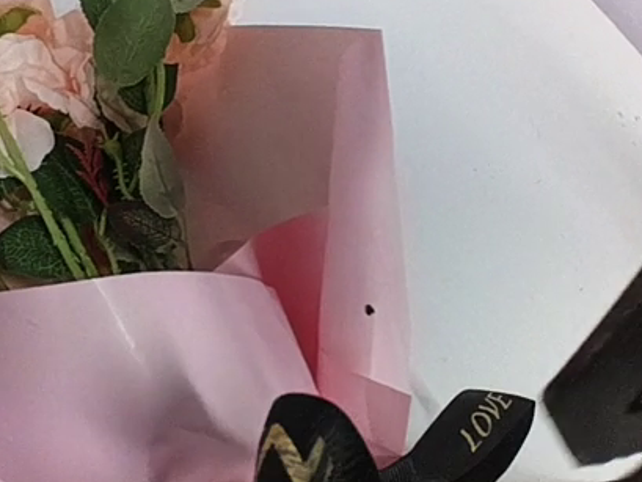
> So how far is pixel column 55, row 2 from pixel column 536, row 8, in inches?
16.4
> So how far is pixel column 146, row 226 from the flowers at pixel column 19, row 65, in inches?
3.3
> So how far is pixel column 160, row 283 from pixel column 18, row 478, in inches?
2.1
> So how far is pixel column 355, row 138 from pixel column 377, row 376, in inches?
2.7
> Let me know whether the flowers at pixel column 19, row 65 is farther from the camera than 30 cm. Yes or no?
no
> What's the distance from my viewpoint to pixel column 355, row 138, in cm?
15.0
